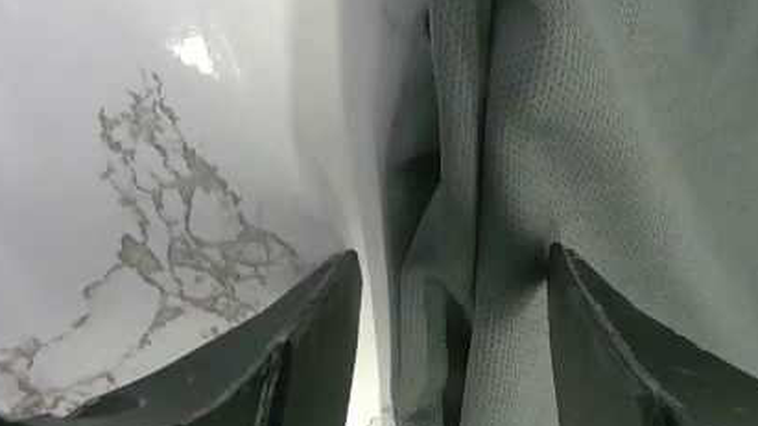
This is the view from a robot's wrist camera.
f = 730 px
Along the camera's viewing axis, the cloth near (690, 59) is 17 cm out.
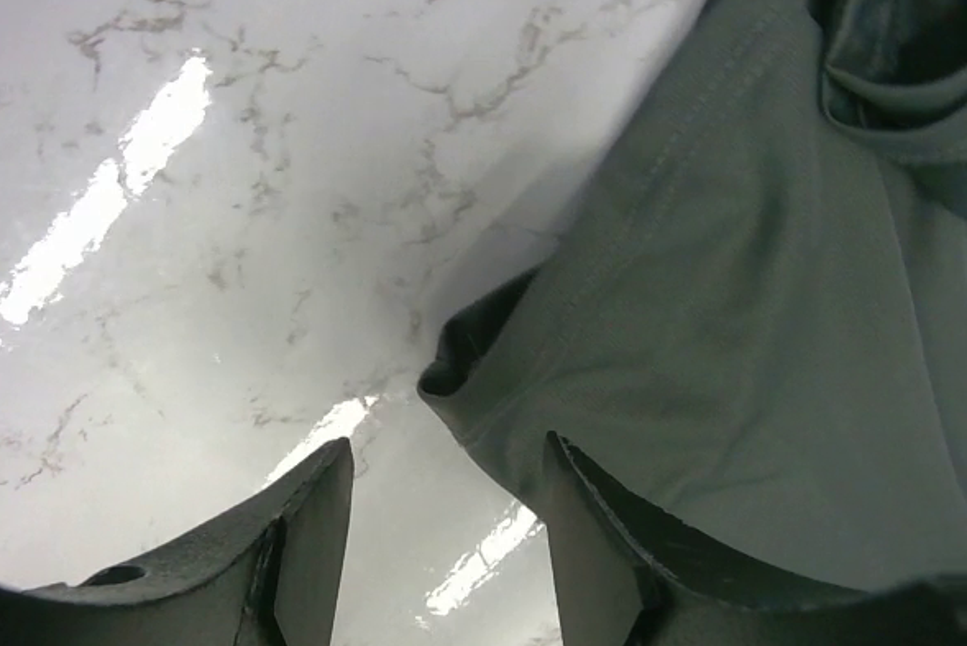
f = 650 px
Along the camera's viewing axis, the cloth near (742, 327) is 19 cm out.
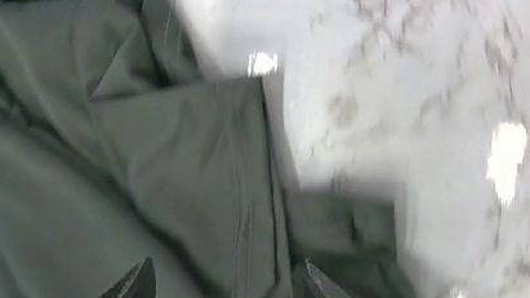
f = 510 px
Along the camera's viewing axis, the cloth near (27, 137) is 25 cm out.
